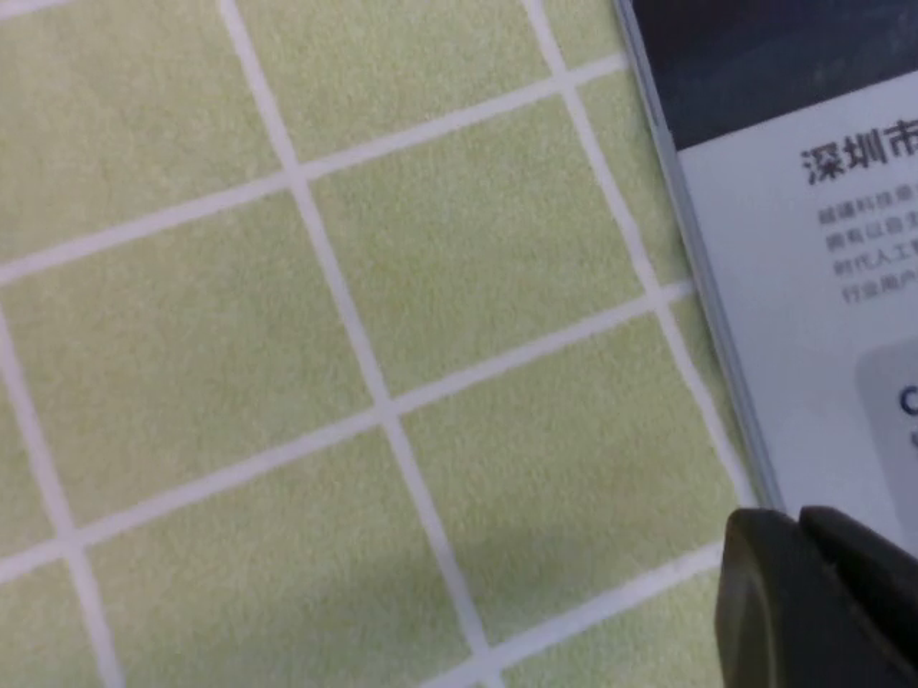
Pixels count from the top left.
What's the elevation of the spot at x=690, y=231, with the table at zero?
0 millimeters
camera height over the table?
145 millimeters
